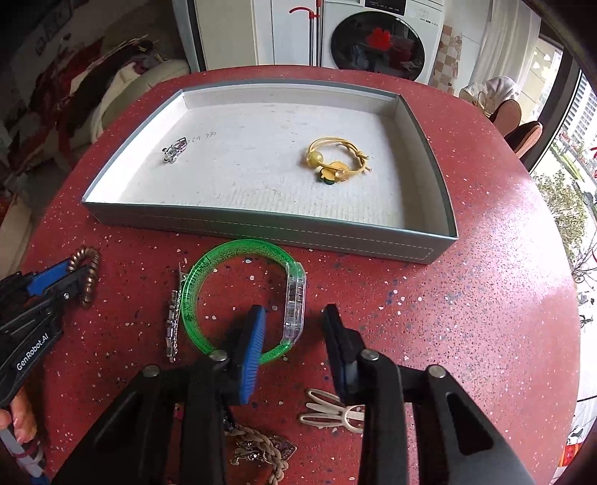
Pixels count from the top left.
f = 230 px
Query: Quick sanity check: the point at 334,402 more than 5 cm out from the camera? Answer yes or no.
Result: Yes
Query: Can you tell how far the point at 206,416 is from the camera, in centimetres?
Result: That's 4.9 cm.
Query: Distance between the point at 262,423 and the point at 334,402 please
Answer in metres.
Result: Just about 0.042 m.
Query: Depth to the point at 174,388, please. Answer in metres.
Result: Somewhere near 0.064 m.
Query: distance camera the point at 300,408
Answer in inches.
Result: Estimated at 4.1 in.
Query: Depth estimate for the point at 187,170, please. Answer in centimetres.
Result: About 18.5 cm.
